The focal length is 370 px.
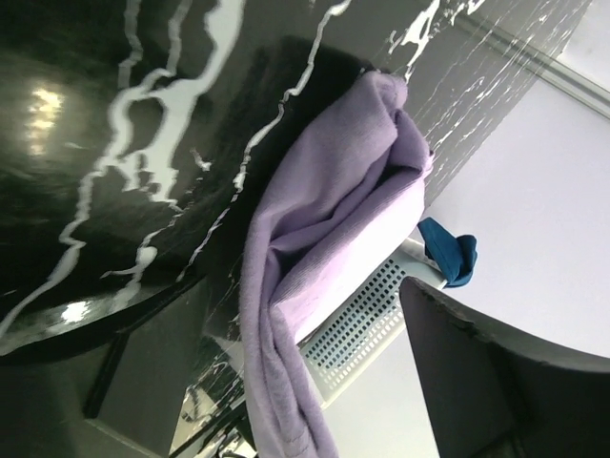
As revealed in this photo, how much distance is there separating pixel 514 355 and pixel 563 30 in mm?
562

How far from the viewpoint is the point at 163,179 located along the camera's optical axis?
0.309 feet

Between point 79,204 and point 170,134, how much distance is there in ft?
0.081

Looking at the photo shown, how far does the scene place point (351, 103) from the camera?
4.90 inches

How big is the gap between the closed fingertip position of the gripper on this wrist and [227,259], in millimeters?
34

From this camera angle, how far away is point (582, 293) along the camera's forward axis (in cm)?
69.8

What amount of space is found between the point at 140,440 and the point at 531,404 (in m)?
0.086

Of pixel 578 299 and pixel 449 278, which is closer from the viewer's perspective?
pixel 449 278

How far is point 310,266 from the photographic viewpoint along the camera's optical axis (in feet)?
0.451

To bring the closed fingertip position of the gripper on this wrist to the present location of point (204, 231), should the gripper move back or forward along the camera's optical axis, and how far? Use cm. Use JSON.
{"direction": "back", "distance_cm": 2.2}

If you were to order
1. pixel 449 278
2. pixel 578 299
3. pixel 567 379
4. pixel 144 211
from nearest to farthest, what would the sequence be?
pixel 567 379 < pixel 144 211 < pixel 449 278 < pixel 578 299

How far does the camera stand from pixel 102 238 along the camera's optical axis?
0.092m

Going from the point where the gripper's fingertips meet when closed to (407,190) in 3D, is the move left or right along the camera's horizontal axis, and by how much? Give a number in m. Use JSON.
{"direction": "right", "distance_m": 0.040}

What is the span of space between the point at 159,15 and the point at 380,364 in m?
0.884

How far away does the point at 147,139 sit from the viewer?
81mm

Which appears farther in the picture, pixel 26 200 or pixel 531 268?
pixel 531 268

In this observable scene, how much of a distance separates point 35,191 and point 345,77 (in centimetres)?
9.9

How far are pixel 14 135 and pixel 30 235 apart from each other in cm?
2.4

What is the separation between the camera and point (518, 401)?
6.4 cm

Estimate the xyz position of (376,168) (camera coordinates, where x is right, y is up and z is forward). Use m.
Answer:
(0.026, 0.024, 0.137)

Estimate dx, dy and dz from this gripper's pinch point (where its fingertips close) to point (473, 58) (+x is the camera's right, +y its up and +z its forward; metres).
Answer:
(0.109, 0.130, 0.086)

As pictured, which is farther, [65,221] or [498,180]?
[498,180]

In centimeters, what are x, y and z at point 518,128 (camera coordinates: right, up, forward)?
(41.3, 20.2, 71.5)

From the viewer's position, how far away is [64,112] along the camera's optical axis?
0.206ft

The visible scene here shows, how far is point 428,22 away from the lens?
0.485ft

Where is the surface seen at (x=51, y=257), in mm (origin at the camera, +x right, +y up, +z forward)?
(-58, -6, 83)

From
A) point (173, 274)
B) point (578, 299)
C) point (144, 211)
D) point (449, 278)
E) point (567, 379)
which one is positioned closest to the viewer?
point (567, 379)
